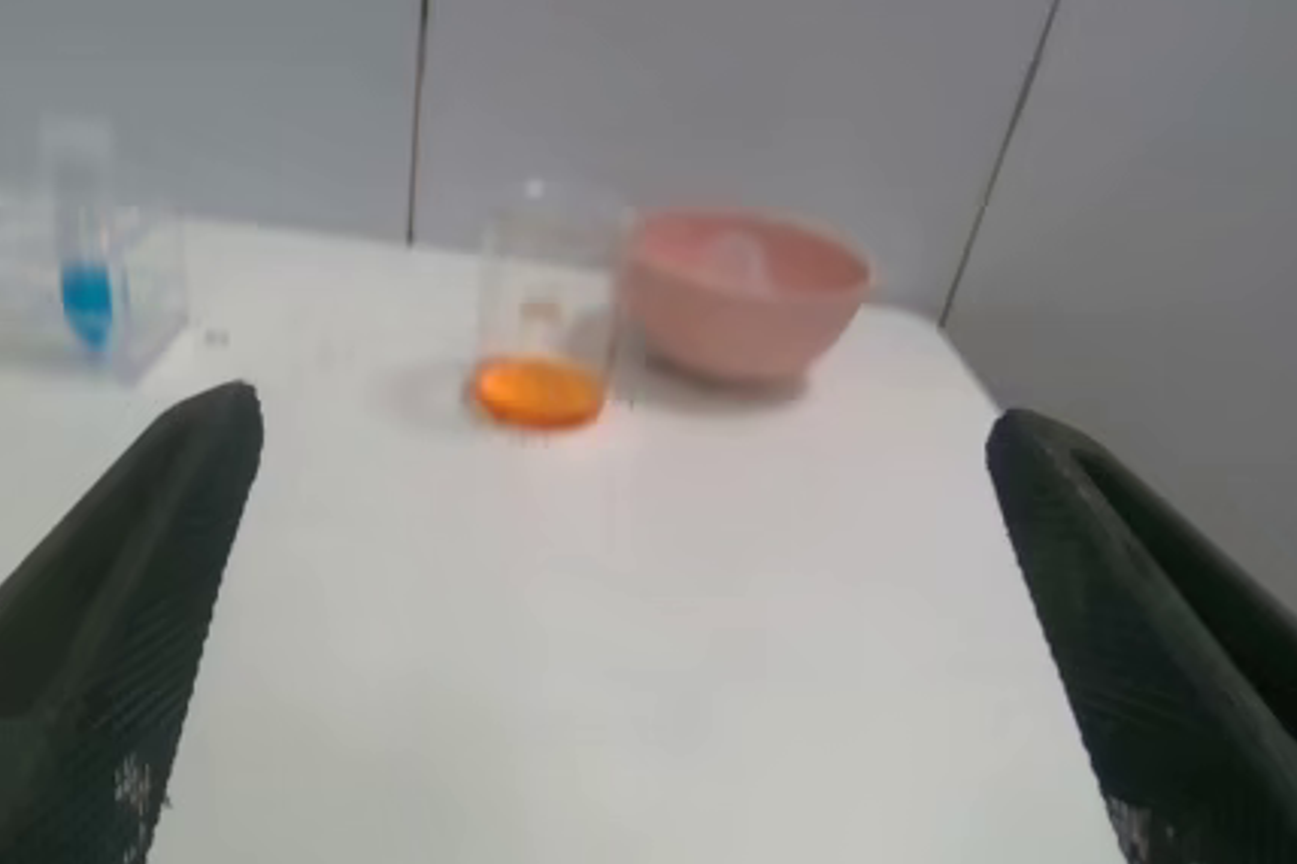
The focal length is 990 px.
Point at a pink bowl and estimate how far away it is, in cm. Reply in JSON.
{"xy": [762, 259], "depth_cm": 63.2}
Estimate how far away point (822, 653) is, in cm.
38.6
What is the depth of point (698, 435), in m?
0.528
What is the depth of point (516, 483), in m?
0.465
